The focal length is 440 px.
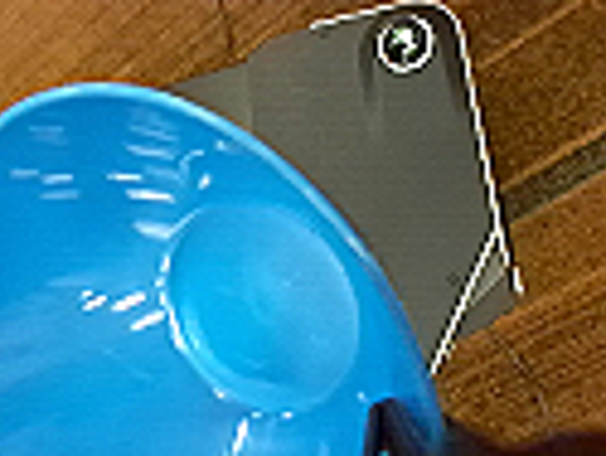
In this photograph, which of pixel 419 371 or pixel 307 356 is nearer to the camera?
pixel 419 371

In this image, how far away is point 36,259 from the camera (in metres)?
0.172

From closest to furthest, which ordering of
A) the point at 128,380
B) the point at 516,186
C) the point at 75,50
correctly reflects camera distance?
the point at 128,380, the point at 516,186, the point at 75,50

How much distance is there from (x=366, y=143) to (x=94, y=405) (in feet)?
1.119

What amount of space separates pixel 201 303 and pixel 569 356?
621 millimetres

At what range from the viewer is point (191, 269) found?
0.184 metres

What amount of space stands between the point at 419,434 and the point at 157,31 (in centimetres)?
93.0

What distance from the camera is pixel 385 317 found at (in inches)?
4.95

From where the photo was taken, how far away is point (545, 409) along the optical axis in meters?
0.611

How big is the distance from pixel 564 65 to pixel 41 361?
70.9 centimetres

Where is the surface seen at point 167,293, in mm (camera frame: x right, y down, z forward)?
(-57, 28, 190)

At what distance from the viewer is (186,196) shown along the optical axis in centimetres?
16.9

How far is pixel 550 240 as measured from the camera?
61.6 cm

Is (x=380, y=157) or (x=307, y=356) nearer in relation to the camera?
(x=307, y=356)

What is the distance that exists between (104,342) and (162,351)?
23mm

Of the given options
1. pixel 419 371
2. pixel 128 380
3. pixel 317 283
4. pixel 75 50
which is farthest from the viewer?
pixel 75 50

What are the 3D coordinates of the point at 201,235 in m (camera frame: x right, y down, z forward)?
(-0.040, 0.003, 0.179)

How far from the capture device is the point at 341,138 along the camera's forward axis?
1.497 feet

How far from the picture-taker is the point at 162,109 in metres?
0.128

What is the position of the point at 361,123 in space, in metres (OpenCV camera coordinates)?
(0.060, -0.107, 0.444)

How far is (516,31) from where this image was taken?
631mm

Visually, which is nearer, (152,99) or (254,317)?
(152,99)

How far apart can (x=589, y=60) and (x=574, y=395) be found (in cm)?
48.5
